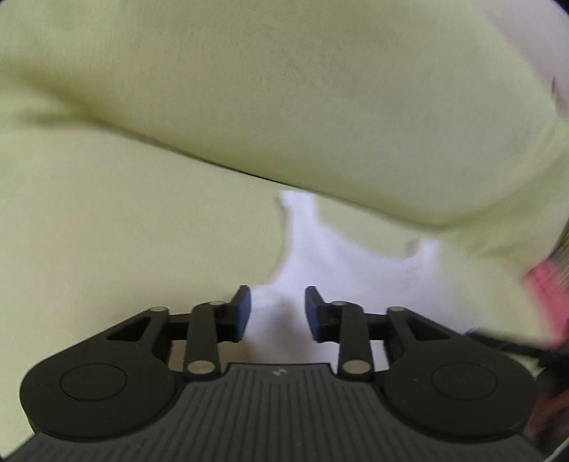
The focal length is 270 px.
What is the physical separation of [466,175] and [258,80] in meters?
0.37

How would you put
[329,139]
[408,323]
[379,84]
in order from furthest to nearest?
1. [329,139]
2. [379,84]
3. [408,323]

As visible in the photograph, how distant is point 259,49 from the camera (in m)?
0.24

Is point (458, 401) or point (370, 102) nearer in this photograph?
point (458, 401)

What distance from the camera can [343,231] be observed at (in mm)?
361

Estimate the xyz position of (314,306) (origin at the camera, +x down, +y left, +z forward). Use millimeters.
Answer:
(34, -15, 115)

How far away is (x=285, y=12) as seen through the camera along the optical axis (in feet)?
0.69

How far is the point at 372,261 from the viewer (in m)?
0.31

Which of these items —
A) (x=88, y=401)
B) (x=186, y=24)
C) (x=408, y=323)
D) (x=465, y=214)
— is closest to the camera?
(x=88, y=401)

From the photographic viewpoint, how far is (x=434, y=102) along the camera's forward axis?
0.28 m

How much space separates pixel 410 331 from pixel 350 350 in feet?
0.08

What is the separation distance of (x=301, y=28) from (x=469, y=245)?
22.98 inches

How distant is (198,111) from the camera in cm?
28.9

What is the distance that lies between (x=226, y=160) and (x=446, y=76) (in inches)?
12.72

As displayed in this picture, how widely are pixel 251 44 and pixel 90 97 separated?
23.2 centimetres

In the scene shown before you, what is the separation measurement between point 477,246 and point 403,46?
0.51 m

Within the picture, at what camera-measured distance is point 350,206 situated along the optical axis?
0.42 m

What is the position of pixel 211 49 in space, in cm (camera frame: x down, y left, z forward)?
(-20.0, 7.6, 23.7)

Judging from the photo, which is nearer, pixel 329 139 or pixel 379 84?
pixel 379 84

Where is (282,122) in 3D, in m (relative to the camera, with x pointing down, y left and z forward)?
(-0.132, -0.003, 0.304)

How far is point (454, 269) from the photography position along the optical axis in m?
0.44

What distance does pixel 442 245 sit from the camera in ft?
1.62

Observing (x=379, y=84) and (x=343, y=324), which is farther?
(x=379, y=84)
